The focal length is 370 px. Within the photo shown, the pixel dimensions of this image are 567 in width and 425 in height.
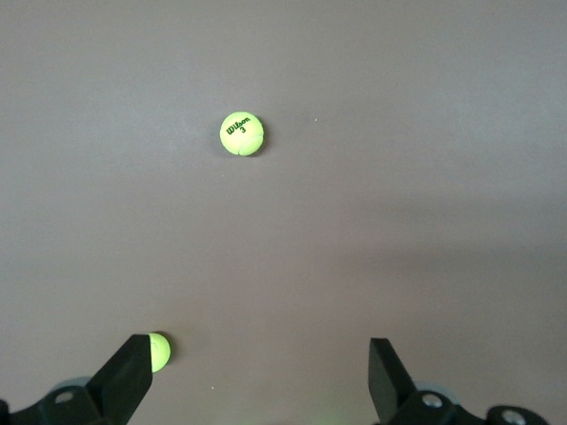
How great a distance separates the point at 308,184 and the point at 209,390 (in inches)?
17.03

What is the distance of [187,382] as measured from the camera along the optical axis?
694 millimetres

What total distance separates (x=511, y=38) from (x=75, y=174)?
761 millimetres

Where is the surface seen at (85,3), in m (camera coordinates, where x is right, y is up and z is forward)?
(-0.324, 0.342, 0.604)

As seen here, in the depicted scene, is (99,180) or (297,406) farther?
(297,406)

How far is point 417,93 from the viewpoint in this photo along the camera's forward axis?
0.606m

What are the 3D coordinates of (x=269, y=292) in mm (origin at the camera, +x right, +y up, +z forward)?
(-26, -143, 663)

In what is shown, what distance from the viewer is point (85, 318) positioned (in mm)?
683

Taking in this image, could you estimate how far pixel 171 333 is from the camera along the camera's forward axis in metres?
0.681

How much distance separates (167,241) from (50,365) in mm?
345

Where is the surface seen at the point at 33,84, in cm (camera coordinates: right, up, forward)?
(-42.4, 21.8, 62.5)

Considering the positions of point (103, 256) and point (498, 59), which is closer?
point (498, 59)

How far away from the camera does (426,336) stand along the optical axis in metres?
0.665

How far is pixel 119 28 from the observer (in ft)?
1.993

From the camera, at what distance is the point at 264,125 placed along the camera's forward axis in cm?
62.2

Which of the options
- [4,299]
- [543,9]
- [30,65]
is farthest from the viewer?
[4,299]

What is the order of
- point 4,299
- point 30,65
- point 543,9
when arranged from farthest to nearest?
1. point 4,299
2. point 30,65
3. point 543,9

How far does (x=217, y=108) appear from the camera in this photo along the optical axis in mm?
621

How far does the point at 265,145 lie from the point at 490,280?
0.461 m

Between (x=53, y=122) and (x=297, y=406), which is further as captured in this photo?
(x=297, y=406)

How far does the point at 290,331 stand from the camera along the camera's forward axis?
0.672 metres

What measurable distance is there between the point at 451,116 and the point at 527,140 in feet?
0.442

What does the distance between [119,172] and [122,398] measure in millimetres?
582
